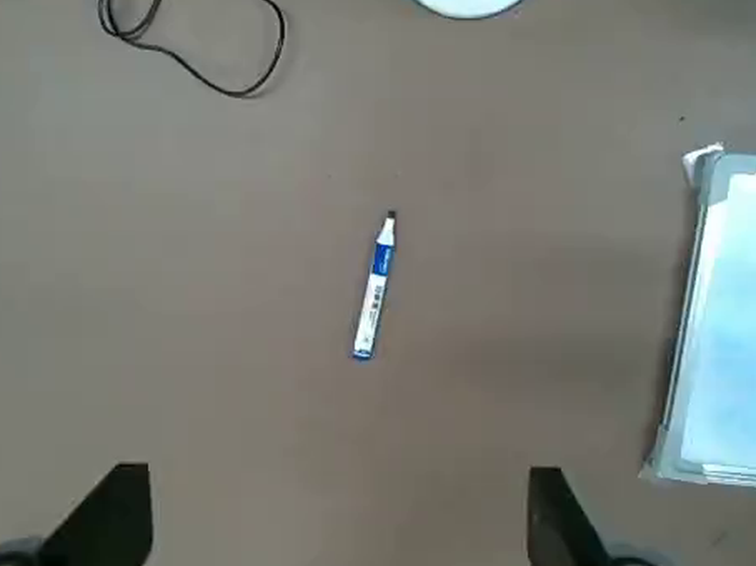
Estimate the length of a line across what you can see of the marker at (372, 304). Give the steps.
Actual span ≈ 13.4 cm
Edge pixels: (361, 358), (392, 211)
Span in the image = √((392 - 361)² + (358 - 211)²) = 150 px
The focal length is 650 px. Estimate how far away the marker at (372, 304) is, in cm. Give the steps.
Distance from the camera = focal length × actual span / span in the image = 650 × 13.4 / 150 = 58.1 cm
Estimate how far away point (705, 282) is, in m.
0.568
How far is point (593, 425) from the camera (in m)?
0.595
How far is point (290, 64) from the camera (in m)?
0.565
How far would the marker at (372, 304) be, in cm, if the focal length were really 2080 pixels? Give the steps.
Distance from the camera = focal length × actual span / span in the image = 2080 × 13.4 / 150 = 185.8 cm
